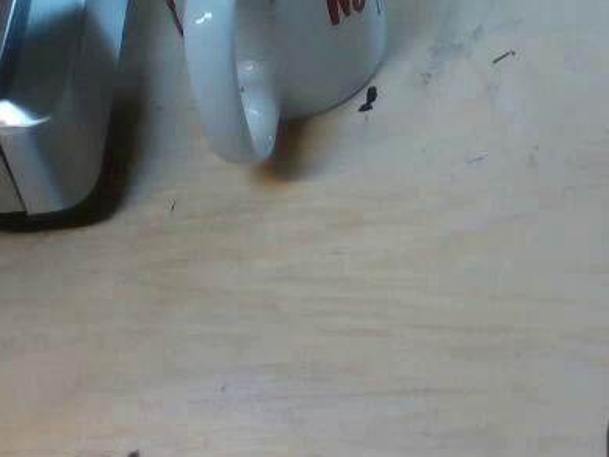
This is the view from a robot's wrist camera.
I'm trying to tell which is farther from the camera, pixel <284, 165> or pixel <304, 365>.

Pixel <284, 165>.

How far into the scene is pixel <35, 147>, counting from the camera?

13 in from the camera.

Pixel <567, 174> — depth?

Its depth is about 14 in.

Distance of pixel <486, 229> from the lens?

It's about 13 in away.

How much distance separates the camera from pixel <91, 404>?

Roughly 13 in.

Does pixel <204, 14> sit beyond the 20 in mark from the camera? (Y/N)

N

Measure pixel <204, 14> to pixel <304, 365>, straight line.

Approximately 5 in.

